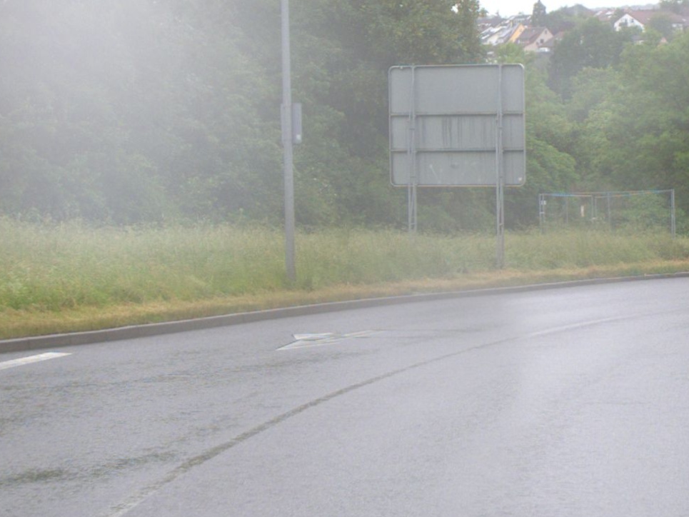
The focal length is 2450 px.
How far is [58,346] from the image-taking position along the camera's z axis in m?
26.0

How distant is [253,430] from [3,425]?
1830mm

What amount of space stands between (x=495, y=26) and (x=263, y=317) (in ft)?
159

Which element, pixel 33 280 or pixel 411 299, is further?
pixel 411 299

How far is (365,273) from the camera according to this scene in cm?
4187

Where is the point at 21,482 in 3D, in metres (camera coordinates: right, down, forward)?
(-1.84, 1.27, 13.89)

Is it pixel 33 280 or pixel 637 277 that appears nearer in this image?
pixel 33 280

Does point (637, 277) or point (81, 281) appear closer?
point (81, 281)

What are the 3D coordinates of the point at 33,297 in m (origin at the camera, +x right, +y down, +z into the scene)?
(-3.66, 0.46, 28.87)

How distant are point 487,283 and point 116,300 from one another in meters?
14.5

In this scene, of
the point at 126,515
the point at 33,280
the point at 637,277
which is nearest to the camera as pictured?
the point at 126,515

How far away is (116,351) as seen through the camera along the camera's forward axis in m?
25.8

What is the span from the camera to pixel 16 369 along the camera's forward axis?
2293 centimetres

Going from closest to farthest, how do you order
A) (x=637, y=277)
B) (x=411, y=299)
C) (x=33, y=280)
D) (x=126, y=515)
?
(x=126, y=515)
(x=33, y=280)
(x=411, y=299)
(x=637, y=277)

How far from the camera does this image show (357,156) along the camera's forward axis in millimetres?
75142

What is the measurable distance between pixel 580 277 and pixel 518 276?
12.8ft

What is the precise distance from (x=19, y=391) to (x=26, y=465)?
539 cm

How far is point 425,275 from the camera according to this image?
44586 mm

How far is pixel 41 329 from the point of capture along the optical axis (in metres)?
26.0

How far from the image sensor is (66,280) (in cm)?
3009

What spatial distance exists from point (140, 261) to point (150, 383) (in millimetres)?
15758

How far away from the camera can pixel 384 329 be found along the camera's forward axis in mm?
31815

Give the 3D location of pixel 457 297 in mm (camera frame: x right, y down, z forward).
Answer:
(1950, 670, 42264)
